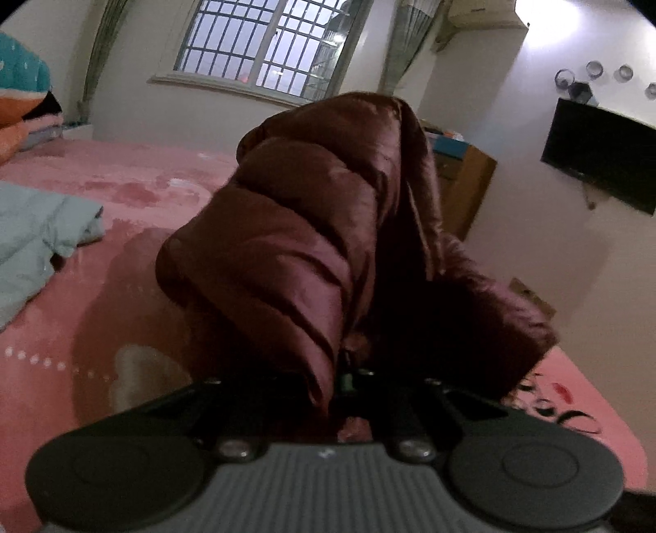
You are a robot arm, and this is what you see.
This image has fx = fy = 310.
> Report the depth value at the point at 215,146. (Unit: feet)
About 6.6 ft.
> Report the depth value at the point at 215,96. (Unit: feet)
About 6.0 ft.
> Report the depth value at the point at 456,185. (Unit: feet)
About 5.2 ft.
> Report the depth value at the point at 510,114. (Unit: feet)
About 4.6 ft.
